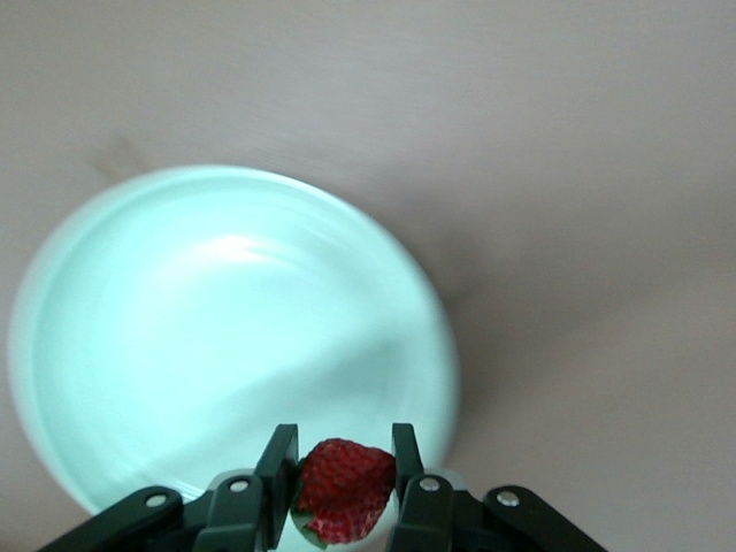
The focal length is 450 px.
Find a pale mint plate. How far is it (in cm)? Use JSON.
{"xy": [211, 305], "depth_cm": 21.4}
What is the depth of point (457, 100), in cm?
20.4
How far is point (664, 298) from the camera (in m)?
0.223
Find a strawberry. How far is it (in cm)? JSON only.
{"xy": [346, 477], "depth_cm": 14.0}
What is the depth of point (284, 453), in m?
0.139
